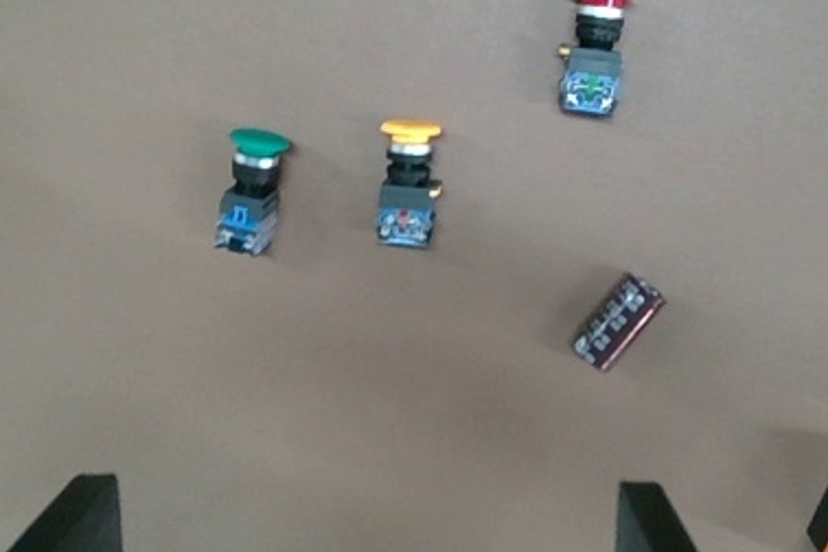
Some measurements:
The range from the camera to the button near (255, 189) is 55.4 centimetres.
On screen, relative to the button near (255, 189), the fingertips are lower.
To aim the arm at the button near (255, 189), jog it 10.1 centimetres to the left and 1.7 centimetres up.
